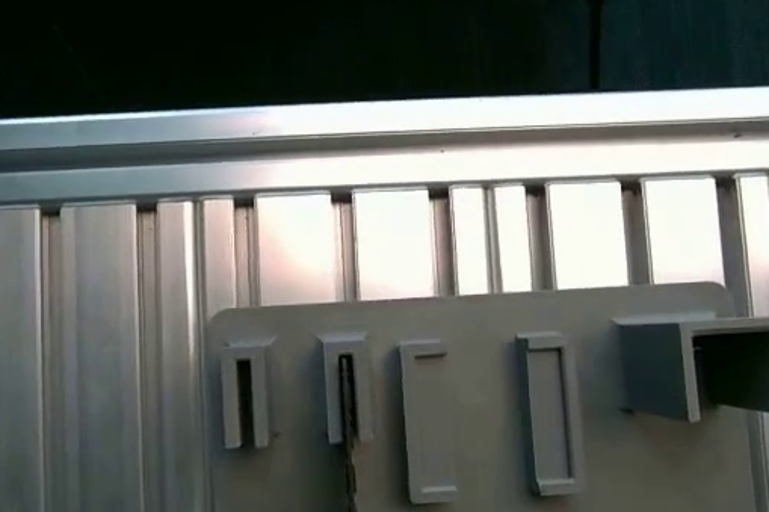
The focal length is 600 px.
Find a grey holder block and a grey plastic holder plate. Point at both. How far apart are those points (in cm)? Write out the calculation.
Grey holder block: at (546, 357), depth: about 22.5 cm
Grey plastic holder plate: at (502, 432), depth: about 23.1 cm
Difference across the image: about 3.3 cm
Depth difference = 23.1 - 22.5 = 0.6 cm
Total distance = sqrt(difference across the image^2 + depth difference^2) = sqrt(3.3^2 + 0.6^2) = 3.4 cm
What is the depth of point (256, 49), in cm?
107.8
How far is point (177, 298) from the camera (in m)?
0.240
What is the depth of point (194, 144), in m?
0.243
